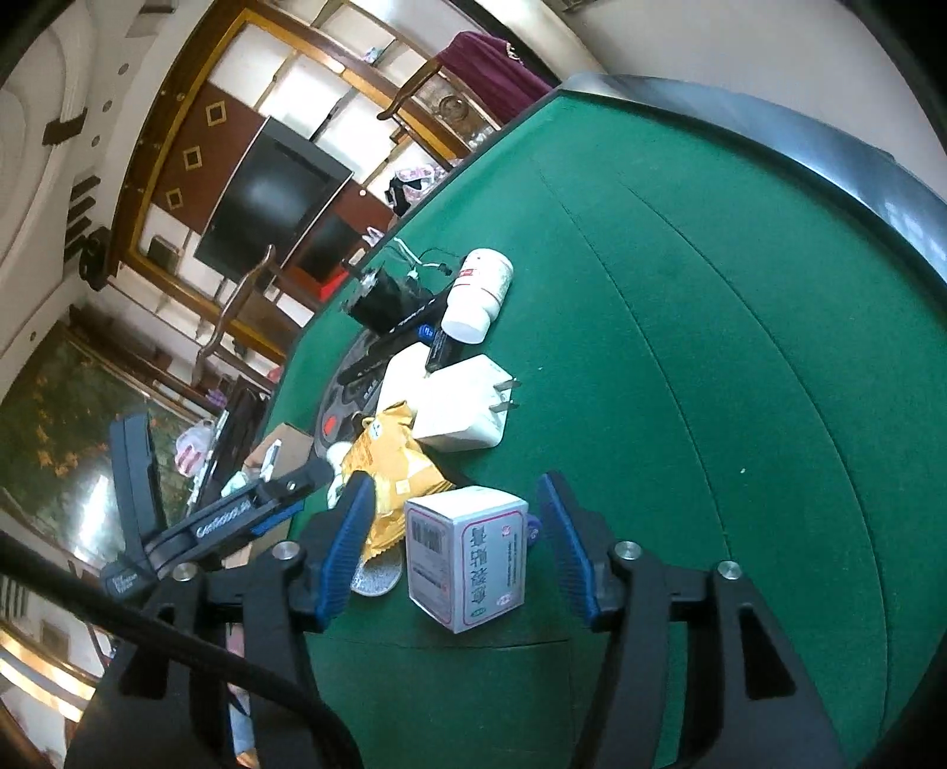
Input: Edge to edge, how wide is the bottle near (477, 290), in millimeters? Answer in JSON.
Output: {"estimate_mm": 35}
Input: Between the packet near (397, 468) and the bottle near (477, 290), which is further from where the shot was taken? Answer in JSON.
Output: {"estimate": "bottle"}
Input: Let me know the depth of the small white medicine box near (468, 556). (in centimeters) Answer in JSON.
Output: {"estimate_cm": 10.6}
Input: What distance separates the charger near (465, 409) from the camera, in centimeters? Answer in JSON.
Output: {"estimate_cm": 17.4}
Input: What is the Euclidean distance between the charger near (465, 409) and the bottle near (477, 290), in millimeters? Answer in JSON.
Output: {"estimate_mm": 82}
